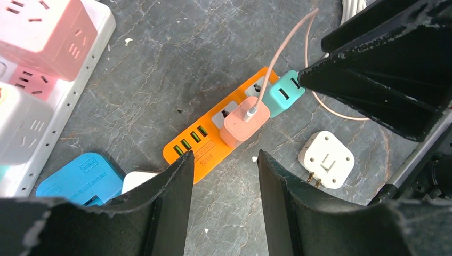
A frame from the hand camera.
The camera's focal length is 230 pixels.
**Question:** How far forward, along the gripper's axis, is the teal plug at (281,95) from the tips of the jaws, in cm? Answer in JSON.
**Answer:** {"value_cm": 8.1}

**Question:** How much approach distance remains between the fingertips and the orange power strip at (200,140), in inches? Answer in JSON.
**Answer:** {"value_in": 2.4}

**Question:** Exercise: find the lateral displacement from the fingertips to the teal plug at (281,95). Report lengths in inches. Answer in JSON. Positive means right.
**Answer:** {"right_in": 2.0}

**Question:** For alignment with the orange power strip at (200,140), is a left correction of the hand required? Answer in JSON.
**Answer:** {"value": true}

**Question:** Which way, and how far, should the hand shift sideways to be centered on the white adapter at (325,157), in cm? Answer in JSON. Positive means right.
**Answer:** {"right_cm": 12.3}

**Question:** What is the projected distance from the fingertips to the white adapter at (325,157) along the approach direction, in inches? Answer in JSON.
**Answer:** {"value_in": 3.0}

